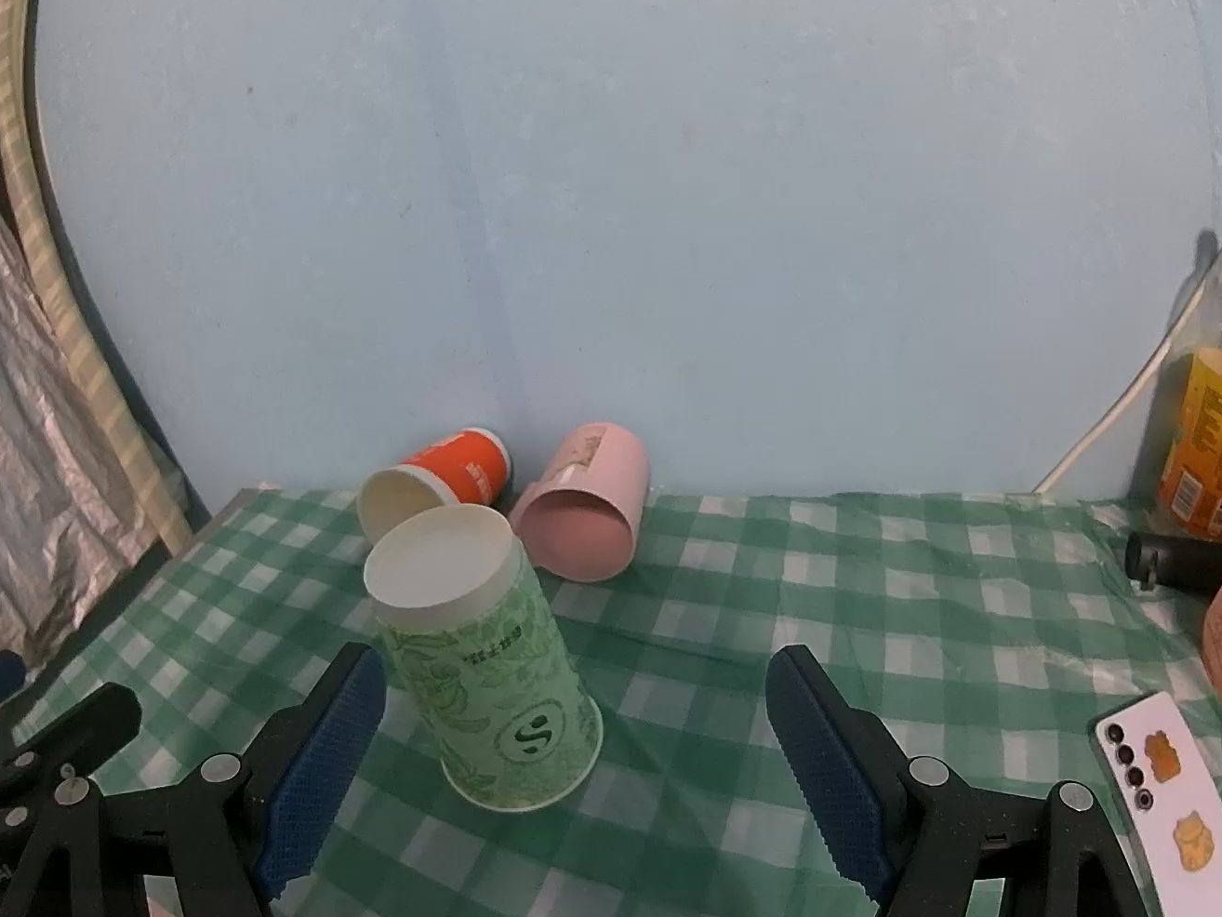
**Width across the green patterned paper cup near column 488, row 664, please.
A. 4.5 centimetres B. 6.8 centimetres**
B.

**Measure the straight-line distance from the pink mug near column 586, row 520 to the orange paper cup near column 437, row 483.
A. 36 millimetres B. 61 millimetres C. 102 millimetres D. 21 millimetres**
C.

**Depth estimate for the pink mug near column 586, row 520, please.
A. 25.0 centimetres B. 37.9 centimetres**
B.

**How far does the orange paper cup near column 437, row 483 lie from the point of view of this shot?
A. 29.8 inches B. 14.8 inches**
B.

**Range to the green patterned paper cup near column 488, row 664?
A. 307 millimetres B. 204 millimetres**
B.

